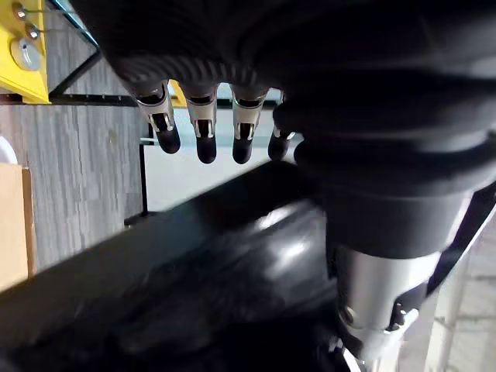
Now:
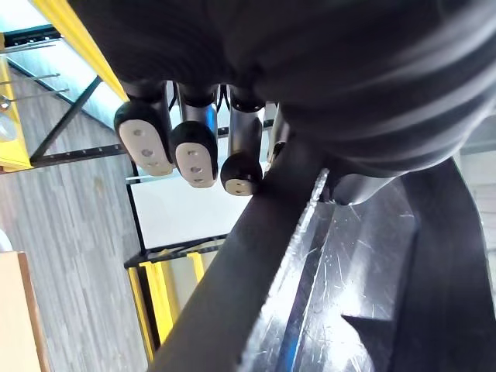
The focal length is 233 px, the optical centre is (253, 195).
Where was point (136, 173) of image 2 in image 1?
[150, 135]
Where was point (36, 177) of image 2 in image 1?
[53, 116]
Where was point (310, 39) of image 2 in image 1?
on the gripper
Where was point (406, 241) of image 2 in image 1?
hidden
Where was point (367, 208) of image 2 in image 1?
hidden
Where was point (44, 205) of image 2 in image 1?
[56, 146]
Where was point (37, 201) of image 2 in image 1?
[50, 140]
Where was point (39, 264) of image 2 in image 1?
[43, 201]
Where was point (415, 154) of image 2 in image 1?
moved
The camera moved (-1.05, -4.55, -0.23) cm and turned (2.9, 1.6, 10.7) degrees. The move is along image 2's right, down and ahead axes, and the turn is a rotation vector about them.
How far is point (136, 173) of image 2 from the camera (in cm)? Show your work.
Same point in image 1: (150, 135)
Lens distortion: small
Without the rotation = (150, 135) rotated by (-2.9, -1.6, -10.7) degrees = (135, 167)
Disparity in y = 167 - 173 = -6 px, too small to triangulate
Estimated depth ≈ 243.7 cm
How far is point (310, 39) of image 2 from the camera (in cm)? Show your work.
Same point in image 1: it moves with the camera, so can't triangulate
Estimated depth ≈ 4.6 cm
